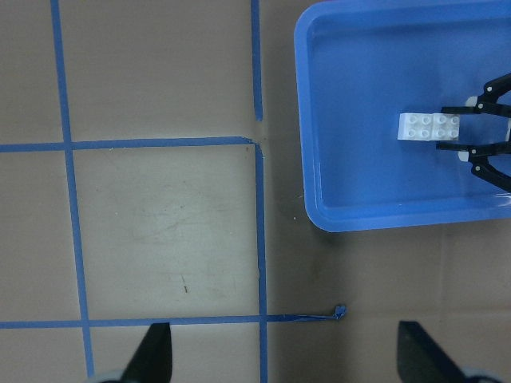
(1) Is the tray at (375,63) on the gripper's right or left side?
Solution: Right
(2) How far away along the pointing direction is the tray from the gripper fingertips (centimeters)?
Solution: 31.6 centimeters
